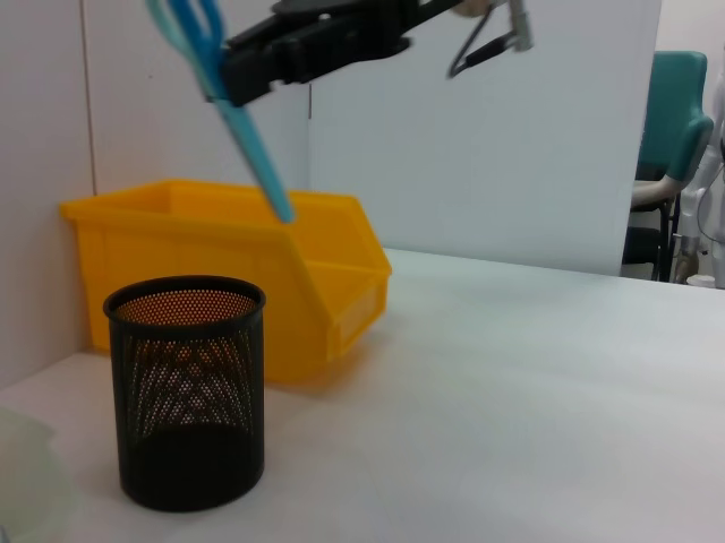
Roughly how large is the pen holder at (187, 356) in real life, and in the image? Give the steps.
True size ≈ 12.9 cm
Edges: (182, 278), (200, 509)
Size in pixels = √((200 - 182)² + (509 - 278)²) = 232 px
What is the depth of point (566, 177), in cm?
81.1
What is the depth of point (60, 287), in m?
0.523
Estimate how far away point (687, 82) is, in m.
1.620
